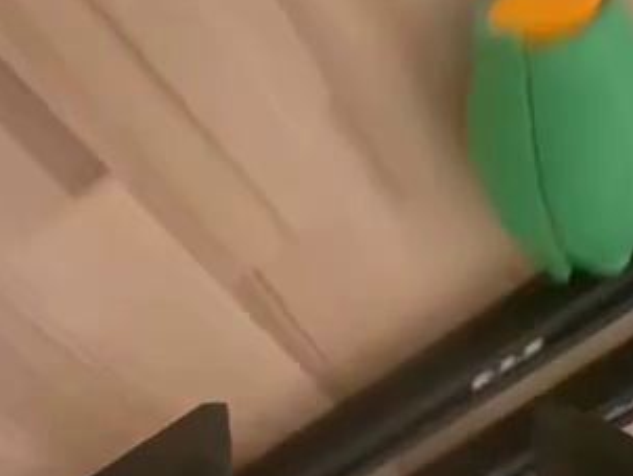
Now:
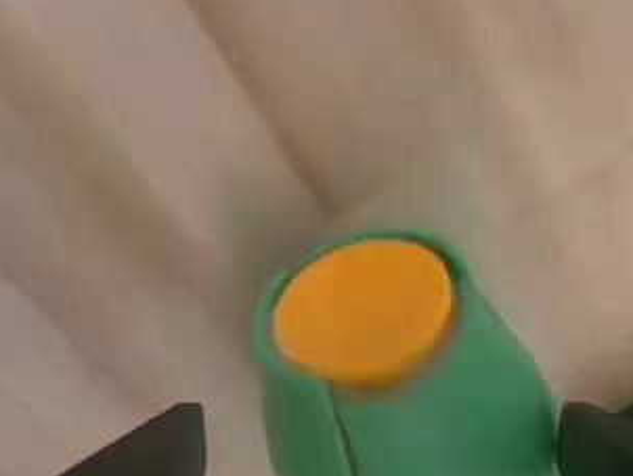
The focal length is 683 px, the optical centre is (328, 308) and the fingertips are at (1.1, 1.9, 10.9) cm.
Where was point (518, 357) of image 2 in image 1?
out of view
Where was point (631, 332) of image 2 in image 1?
out of view
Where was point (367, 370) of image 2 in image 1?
[552, 20]
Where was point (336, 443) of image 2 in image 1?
[521, 81]
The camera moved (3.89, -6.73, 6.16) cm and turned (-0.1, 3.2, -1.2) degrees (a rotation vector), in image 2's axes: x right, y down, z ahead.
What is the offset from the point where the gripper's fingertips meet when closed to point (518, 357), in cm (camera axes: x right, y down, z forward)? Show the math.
Same point in image 1: out of view, so can't triangulate
Estimated depth ≈ 11.1 cm
Right of the camera = (x − centre x) × depth ÷ focal length = (518 − 328) × 11.1 ÷ 683 = 3.1 cm
Down from the camera = (y − centre y) × depth ÷ focal length = (357 − 308) × 11.1 ÷ 683 = 0.8 cm
Offset = (right, down, depth) − fingertips = (3.1, 0.8, 11.1) − (1.1, 1.9, 10.9) = (2.0, -1.1, 0.2) cm
Between the fingers? maybe
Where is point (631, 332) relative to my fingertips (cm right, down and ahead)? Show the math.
Same point in image 1: out of view, so can't triangulate
Estimated depth ≈ 16.8 cm
Right of the camera = (x − centre x) × depth ÷ focal length = (631 − 328) × 16.8 ÷ 683 = 7.5 cm
Down from the camera = (y − centre y) × depth ÷ focal length = (332 − 308) × 16.8 ÷ 683 = 0.6 cm
Offset = (right, down, depth) − fingertips = (7.5, 0.6, 16.8) − (1.1, 1.9, 10.9) = (6.4, -1.3, 5.9) cm
Between the fingers? no
